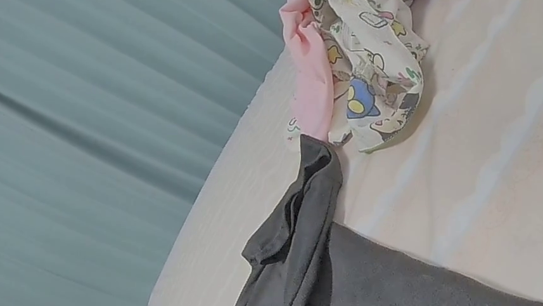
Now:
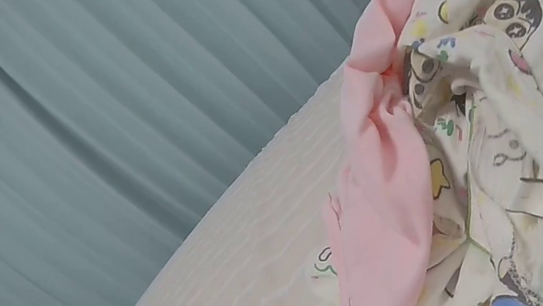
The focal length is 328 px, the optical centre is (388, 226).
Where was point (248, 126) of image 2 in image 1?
[231, 92]
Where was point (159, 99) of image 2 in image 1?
[148, 85]
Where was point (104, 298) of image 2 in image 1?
[132, 275]
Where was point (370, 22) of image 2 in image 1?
out of view
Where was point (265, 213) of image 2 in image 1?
[257, 140]
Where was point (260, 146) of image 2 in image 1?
[246, 108]
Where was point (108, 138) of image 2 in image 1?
[109, 129]
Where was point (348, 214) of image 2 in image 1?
[297, 89]
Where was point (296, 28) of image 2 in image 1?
out of view
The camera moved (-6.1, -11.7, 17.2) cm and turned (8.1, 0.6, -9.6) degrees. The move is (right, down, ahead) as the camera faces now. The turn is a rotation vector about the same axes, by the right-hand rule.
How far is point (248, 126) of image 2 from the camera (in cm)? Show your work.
In image 1: (231, 92)
Lens distortion: too large to triangulate
Depth by eye ≈ 127.9 cm
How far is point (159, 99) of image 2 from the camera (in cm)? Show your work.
In image 1: (148, 85)
Lens distortion: too large to triangulate
Depth by eye ≈ 109.3 cm
